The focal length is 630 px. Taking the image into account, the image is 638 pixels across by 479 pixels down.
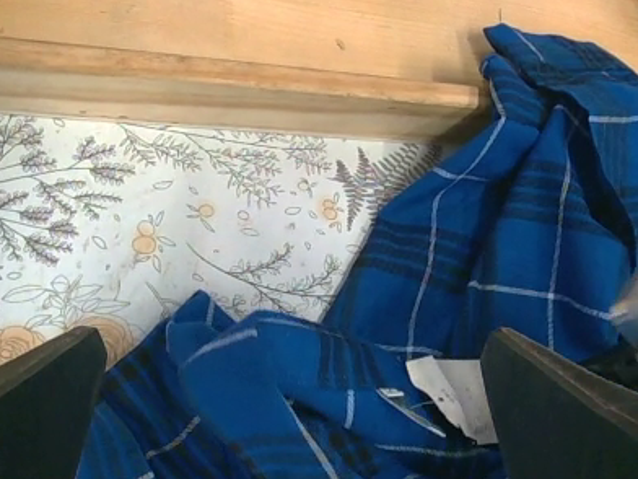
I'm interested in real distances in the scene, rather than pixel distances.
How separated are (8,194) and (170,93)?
10.4 cm

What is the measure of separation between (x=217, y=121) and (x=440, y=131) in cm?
14.9

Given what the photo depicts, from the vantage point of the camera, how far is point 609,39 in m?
0.54

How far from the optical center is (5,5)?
0.37 metres

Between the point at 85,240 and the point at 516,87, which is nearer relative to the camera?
the point at 85,240

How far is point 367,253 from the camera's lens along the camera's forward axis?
1.278ft

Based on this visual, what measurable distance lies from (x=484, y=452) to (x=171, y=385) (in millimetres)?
161

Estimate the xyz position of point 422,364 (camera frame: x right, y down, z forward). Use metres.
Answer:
(0.053, 0.064, 0.325)

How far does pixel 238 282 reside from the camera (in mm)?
365

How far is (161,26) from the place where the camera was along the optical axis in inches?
15.80

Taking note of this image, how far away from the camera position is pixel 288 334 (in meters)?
0.27

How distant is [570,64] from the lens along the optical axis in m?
0.46

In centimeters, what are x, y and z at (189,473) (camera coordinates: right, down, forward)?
(-6.4, 11.5, 30.5)

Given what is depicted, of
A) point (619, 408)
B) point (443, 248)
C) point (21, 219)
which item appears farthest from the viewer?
point (443, 248)

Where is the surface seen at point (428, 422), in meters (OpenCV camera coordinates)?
(0.053, 0.089, 0.304)

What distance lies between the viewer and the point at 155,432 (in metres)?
0.32

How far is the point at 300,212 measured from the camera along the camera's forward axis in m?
0.39

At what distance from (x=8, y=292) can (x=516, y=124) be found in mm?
304

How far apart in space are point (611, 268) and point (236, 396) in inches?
9.44

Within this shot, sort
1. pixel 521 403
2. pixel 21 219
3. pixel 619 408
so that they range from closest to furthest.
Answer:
pixel 619 408 → pixel 521 403 → pixel 21 219

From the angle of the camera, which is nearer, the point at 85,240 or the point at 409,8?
the point at 85,240

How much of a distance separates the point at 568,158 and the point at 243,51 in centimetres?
21.8

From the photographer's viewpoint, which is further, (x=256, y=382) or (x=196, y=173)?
(x=196, y=173)
